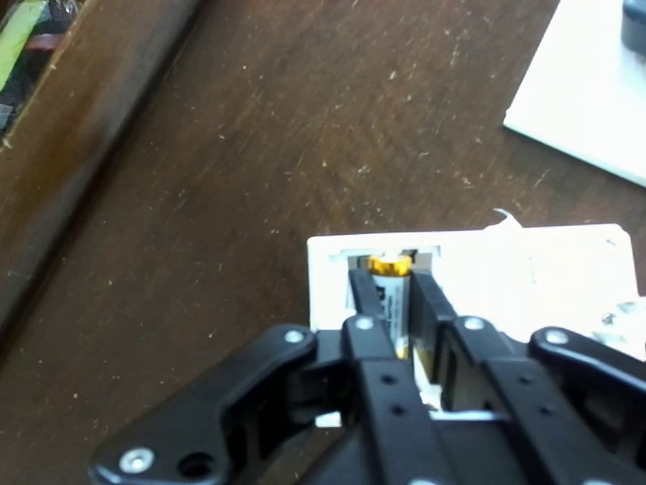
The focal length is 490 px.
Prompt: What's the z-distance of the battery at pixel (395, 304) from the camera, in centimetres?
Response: ~16.5 cm

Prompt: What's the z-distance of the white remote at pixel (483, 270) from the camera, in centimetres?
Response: ~20.4 cm

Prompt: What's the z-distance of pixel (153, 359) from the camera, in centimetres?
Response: ~21.7 cm

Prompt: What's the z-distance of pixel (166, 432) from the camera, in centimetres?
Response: ~8.7 cm

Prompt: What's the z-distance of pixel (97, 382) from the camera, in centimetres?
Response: ~21.7 cm

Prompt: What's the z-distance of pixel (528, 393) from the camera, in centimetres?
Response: ~9.5 cm

